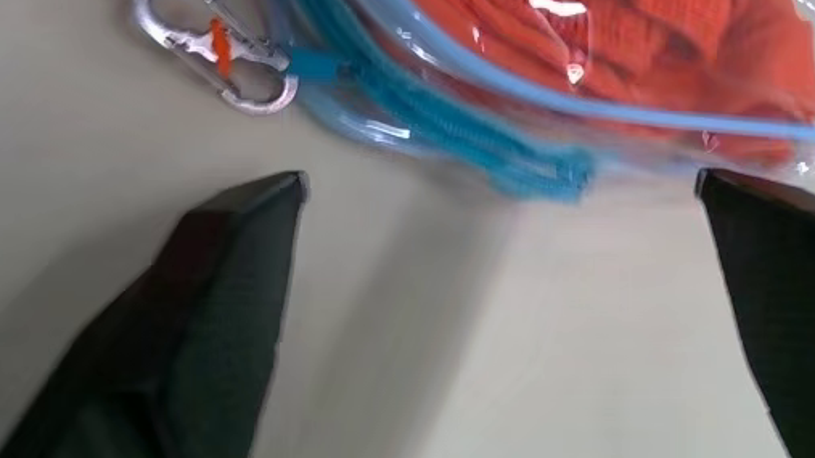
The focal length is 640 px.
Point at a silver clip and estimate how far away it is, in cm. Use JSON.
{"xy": [200, 49], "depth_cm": 12.3}
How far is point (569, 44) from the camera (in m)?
0.138
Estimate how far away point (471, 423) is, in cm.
13.4
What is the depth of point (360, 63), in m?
0.128
